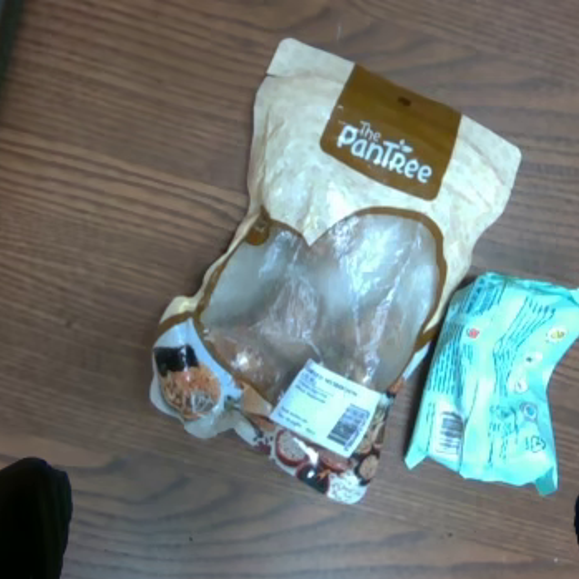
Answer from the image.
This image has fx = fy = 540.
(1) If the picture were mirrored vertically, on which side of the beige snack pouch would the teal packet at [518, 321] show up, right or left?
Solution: right
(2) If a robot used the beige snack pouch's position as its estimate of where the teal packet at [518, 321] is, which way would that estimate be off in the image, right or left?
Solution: left
